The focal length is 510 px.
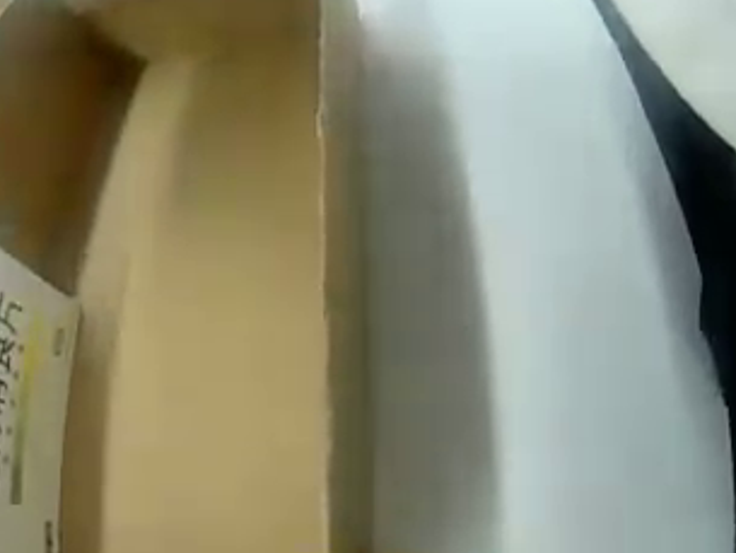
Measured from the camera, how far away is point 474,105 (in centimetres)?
21.1

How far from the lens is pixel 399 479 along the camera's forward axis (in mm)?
147

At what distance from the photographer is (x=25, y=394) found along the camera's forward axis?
145 mm

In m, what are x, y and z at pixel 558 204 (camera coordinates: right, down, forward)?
(0.072, -0.029, 0.184)

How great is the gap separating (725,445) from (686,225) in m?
0.08

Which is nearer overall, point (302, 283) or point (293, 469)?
point (293, 469)

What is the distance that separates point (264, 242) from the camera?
0.615 feet

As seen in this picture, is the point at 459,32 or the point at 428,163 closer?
the point at 428,163

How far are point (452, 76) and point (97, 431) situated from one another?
8.27 inches

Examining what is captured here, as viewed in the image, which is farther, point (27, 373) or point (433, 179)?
point (433, 179)

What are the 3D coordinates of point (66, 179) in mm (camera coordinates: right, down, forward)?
(-143, -50, 212)

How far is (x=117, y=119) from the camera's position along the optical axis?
0.773 feet

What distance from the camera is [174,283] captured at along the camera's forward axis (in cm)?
18.5

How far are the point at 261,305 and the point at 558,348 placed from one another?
10.2 cm

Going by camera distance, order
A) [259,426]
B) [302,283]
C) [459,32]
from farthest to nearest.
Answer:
[459,32] → [302,283] → [259,426]

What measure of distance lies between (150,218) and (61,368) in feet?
0.24

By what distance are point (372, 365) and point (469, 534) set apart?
0.206ft

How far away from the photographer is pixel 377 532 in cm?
14.1

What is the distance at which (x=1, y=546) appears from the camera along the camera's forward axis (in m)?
0.11

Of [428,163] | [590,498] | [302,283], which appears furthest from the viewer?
[428,163]

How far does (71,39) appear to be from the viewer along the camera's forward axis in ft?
0.70

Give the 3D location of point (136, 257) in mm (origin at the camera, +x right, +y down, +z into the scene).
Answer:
(-94, -10, 193)

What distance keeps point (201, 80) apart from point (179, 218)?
85mm
